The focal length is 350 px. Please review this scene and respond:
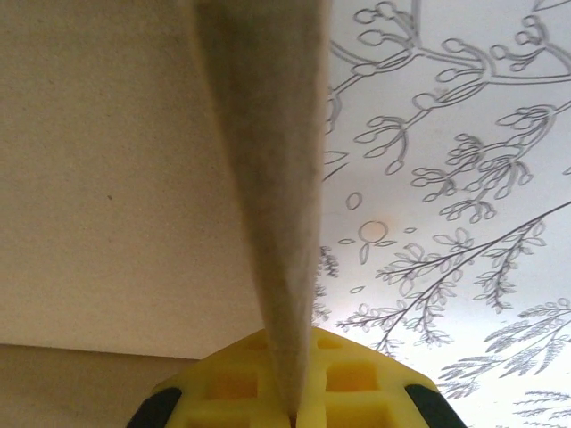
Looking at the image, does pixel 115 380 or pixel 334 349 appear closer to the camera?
pixel 334 349

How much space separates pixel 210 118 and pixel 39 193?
0.229ft

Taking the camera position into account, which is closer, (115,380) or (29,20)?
(29,20)

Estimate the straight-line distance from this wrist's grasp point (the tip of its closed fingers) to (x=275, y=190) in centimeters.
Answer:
4.2

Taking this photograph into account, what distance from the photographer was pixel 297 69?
0.080 meters

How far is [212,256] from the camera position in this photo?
12.3 centimetres

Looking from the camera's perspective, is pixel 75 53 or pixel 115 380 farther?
pixel 115 380

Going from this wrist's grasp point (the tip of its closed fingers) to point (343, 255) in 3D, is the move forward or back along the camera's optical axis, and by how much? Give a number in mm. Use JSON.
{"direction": "forward", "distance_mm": 28}

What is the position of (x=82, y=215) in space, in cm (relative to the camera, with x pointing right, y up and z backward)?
(-7.1, -0.1, -12.0)

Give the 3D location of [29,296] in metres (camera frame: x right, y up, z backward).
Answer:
(-0.107, -0.034, -0.142)

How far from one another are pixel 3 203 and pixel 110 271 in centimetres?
4.2

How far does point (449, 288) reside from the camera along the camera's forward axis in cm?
12.6

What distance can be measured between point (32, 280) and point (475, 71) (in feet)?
0.555

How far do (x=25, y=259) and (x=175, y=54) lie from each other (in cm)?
10.6

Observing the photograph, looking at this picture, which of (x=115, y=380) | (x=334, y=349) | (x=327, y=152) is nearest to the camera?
(x=334, y=349)

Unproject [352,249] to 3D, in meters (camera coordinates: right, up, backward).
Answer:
(0.022, -0.012, -0.119)

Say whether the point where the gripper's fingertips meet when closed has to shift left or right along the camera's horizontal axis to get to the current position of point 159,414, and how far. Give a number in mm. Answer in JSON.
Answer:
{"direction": "left", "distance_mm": 22}

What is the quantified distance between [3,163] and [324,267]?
110 millimetres

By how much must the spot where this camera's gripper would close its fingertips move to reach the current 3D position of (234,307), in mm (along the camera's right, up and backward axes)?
(-22, -1, -42)

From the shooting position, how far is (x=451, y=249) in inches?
4.55

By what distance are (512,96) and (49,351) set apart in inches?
7.99

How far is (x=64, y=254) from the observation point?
130 mm

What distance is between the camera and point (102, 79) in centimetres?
8.9

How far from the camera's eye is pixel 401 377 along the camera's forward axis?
65 millimetres

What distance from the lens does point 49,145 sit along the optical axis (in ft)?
0.338

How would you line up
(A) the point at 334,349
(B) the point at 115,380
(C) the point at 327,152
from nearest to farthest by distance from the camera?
(A) the point at 334,349
(C) the point at 327,152
(B) the point at 115,380

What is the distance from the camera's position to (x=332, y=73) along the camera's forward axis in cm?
8.7
